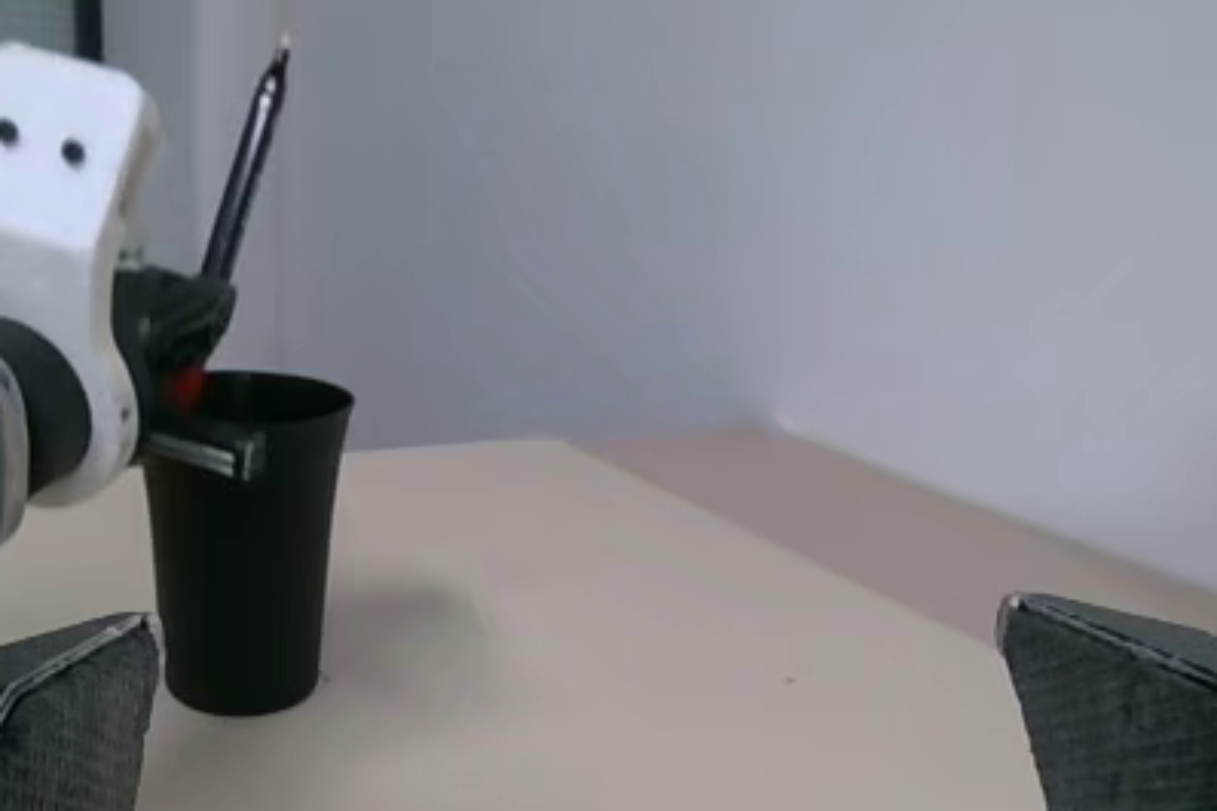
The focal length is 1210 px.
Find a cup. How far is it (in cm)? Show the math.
Position in the image: (243, 573)
Endpoints: (151, 532), (327, 554)
Size in pixels = √((327 - 151)² + (554 - 532)²) = 177 px
Physical size ≈ 6.2 cm
Depth = focal length · physical size / size in pixels = 1210 · 6.2 / 177 = 42.4 cm
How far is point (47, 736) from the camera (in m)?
0.076
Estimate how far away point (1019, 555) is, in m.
0.677
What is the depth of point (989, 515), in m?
0.742
